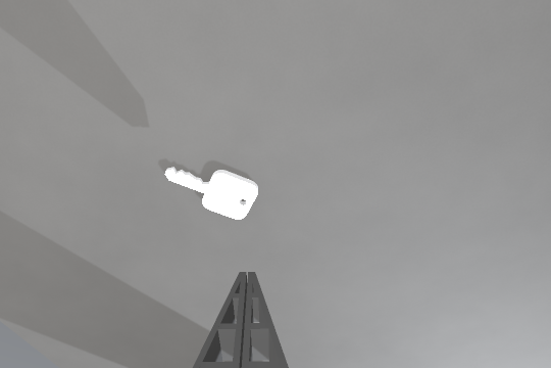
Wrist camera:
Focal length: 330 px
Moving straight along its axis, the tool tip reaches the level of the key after 0.04 meters.
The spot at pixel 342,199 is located 0.07 meters from the end effector's fingertips.
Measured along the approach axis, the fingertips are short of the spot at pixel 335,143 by 0.04 meters.
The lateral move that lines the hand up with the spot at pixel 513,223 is 0.15 meters to the right.
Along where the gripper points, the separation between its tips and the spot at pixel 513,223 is 0.04 meters.
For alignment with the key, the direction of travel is left.
